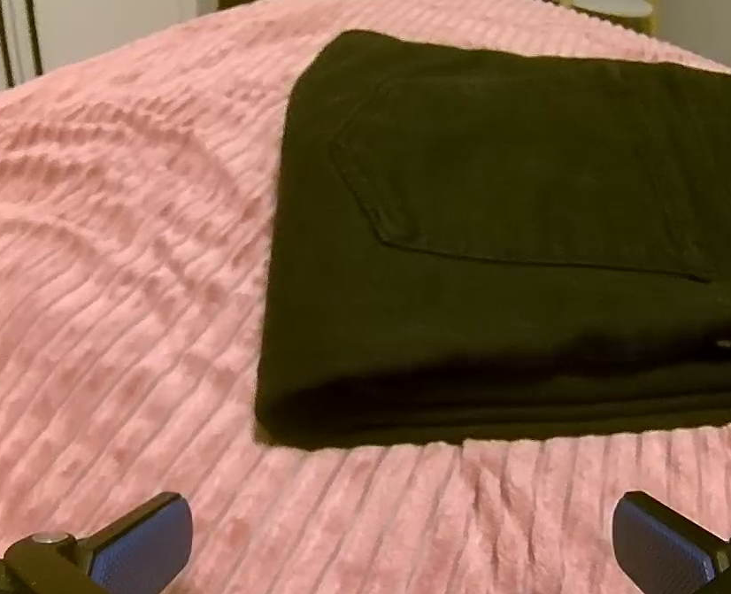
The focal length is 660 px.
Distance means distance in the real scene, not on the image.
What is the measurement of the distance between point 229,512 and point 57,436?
2.49 inches

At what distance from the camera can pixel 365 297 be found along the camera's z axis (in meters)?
0.215

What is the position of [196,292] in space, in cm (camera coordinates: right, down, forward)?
(-7.2, -0.2, 27.6)

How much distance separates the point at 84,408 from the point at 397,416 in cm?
10.4

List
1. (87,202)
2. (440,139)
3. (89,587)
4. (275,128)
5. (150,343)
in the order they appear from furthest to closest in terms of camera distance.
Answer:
(275,128), (87,202), (440,139), (150,343), (89,587)

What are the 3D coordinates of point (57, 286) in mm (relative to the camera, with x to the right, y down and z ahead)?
(-132, -6, 262)

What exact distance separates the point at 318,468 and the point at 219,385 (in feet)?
0.152

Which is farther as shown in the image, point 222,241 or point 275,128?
point 275,128

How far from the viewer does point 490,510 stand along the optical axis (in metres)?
0.191

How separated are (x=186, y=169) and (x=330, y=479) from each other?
22.0 cm

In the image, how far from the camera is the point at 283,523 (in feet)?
0.598

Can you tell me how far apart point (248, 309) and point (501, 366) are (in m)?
0.108

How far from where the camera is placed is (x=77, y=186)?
340mm

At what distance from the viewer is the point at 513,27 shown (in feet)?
1.863

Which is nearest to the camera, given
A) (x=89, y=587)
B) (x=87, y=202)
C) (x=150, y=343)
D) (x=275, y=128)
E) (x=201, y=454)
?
(x=89, y=587)

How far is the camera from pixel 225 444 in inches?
7.89

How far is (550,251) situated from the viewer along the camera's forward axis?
0.781ft

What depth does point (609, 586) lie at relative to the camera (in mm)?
172

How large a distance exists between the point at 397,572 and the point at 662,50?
0.587 metres

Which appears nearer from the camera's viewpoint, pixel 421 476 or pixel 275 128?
pixel 421 476

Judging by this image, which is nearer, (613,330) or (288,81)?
(613,330)

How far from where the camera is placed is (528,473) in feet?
0.670

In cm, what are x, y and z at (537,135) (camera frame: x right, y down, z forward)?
(7.6, -7.3, 28.5)
